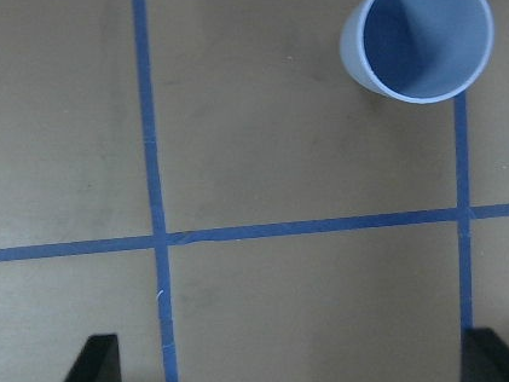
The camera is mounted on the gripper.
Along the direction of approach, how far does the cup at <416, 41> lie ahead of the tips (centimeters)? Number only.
26

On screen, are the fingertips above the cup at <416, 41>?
no

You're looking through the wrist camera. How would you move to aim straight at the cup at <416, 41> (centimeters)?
right: 11 and up: 11

